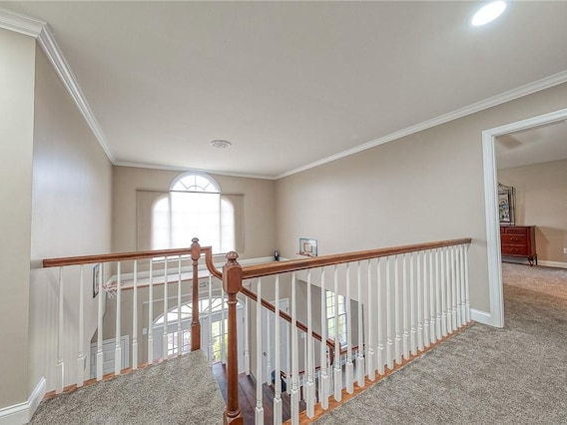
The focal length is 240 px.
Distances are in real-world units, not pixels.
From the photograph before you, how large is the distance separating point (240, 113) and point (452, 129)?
7.85 feet

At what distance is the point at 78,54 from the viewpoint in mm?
1582

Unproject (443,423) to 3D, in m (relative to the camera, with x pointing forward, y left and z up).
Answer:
(1.38, -0.89, -1.18)

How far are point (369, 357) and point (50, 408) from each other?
2091 millimetres

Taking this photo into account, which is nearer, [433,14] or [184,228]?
[433,14]

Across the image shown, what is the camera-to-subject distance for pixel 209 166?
15.6 ft

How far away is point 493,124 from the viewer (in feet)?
8.22

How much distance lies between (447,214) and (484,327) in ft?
3.87

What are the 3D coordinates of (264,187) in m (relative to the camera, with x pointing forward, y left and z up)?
(5.93, 0.52, 0.64)

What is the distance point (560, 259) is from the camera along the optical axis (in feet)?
17.9

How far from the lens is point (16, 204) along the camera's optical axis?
1262mm

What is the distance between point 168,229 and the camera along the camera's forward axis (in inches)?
185

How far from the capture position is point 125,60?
166 centimetres

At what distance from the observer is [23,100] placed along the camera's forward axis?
130 centimetres

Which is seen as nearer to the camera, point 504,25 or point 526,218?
point 504,25

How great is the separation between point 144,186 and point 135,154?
2.71 feet

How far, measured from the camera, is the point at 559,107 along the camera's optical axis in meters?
2.16

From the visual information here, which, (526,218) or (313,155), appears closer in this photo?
(313,155)

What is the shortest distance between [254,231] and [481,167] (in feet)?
14.1

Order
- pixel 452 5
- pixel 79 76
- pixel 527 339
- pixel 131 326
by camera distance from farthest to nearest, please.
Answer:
pixel 131 326
pixel 527 339
pixel 79 76
pixel 452 5

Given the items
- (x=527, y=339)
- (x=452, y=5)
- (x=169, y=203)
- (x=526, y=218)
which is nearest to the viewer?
(x=452, y=5)

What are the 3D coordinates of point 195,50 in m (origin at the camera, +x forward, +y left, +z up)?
(1.60, 0.61, 1.12)

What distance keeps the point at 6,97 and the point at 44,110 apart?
22 centimetres
